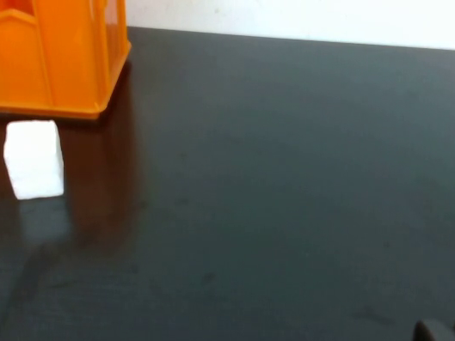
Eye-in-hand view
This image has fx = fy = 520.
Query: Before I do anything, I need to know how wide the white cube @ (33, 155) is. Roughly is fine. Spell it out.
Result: thirty-one millimetres
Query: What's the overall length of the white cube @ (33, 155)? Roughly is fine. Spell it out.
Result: forty-seven millimetres
